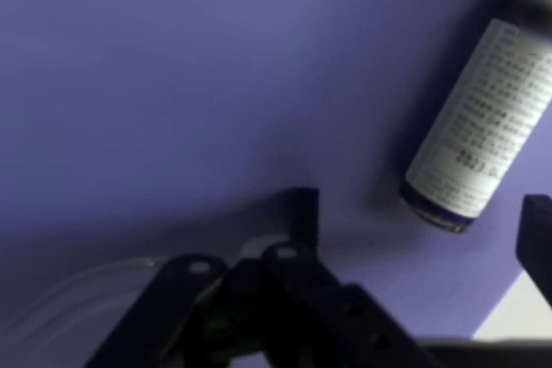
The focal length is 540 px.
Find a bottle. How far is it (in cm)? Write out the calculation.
Position in the image: (523, 58)
Endpoints: (468, 63), (545, 107)
Apparent span = √((545 − 468)² + (107 − 63)²) = 89 px
True span ≈ 2.4 cm
Depth = focal length × true span ÷ apparent span = 540 × 2.4 ÷ 89 = 14.6 cm
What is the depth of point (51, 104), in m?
0.142
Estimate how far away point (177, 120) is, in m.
0.149
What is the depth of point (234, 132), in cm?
15.3
